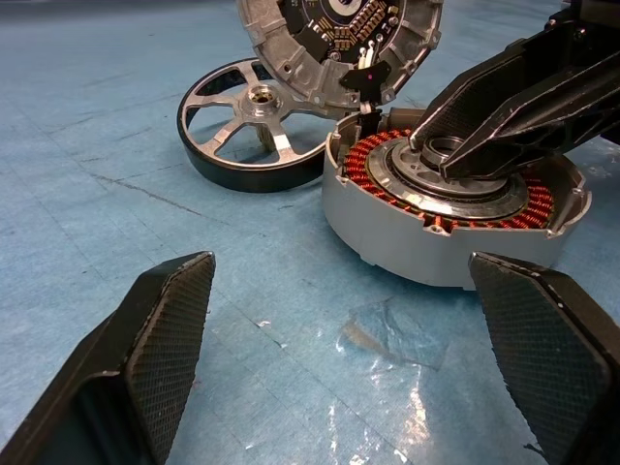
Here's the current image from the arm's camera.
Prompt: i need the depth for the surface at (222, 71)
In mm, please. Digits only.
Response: 191

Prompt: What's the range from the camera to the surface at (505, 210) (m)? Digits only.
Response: 0.123

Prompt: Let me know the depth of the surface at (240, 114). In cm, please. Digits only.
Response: 17.7

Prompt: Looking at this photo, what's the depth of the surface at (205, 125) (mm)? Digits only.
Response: 223

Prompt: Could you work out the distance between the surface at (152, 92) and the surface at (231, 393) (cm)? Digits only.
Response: 22.6

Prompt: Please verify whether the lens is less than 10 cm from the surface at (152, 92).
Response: no

